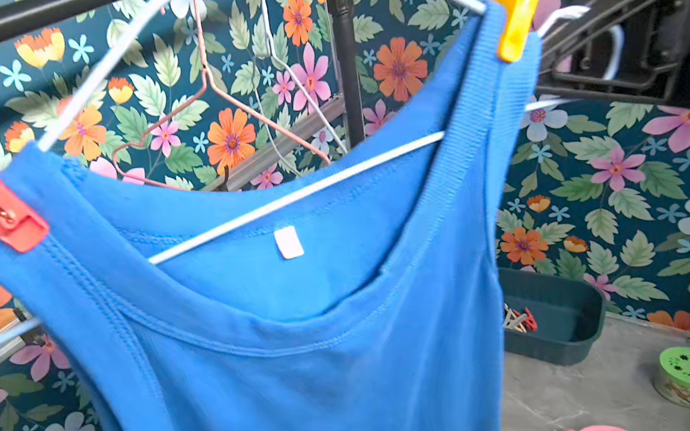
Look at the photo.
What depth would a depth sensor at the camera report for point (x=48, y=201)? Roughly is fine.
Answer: The camera is 13 cm from point (x=48, y=201).
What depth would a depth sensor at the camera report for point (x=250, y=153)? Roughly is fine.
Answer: I'd estimate 81 cm.
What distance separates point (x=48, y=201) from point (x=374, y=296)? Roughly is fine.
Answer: I get 16 cm.
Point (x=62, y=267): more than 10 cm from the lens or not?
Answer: Yes.
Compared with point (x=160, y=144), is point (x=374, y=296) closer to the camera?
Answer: Yes.
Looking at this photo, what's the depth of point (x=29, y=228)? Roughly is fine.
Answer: The depth is 13 cm.
